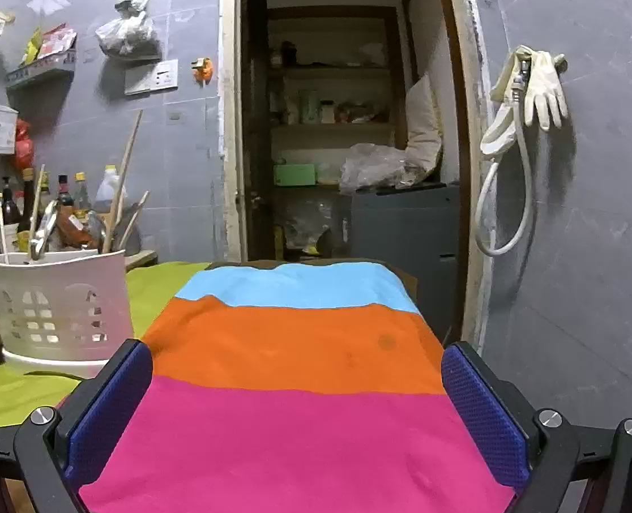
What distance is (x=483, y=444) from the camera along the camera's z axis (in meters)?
0.08

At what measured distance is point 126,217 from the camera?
12.51 inches

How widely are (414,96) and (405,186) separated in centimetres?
71.3

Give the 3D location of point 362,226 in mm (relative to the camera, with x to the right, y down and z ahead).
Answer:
(173, -109, 1278)

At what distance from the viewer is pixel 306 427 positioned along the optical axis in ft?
0.79

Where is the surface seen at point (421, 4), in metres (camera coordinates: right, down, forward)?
(0.609, -1.371, 1.488)

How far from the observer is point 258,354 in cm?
35.9

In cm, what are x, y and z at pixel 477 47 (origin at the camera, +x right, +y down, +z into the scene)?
(49.0, -60.6, 81.2)

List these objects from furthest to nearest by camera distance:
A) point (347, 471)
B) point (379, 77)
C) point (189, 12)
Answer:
point (379, 77)
point (189, 12)
point (347, 471)

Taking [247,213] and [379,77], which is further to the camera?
[379,77]

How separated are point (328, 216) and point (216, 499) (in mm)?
2007

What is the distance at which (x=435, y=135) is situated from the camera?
1.56 m

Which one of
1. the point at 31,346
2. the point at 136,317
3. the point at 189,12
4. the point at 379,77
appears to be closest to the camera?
the point at 31,346

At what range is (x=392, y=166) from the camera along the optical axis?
1340 millimetres

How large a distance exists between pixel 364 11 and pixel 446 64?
93.1cm

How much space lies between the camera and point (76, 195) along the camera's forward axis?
87.2cm

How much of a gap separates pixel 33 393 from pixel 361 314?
0.39 m

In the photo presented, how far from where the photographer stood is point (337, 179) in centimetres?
210.7

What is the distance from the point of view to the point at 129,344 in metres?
0.10

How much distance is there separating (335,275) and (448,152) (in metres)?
1.22

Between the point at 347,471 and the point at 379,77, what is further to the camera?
the point at 379,77

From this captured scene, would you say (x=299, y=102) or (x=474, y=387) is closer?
(x=474, y=387)

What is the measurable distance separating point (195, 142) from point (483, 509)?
95.5 cm
